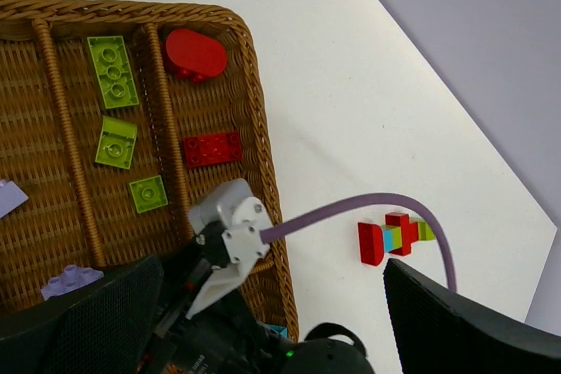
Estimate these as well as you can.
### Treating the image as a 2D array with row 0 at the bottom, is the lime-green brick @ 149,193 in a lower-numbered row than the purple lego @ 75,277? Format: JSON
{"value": "no"}

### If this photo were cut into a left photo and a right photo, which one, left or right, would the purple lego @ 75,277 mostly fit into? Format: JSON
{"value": "left"}

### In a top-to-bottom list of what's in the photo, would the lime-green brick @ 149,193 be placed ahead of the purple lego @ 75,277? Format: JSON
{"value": "yes"}

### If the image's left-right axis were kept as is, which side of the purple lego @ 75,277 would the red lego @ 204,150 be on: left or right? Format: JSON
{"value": "right"}

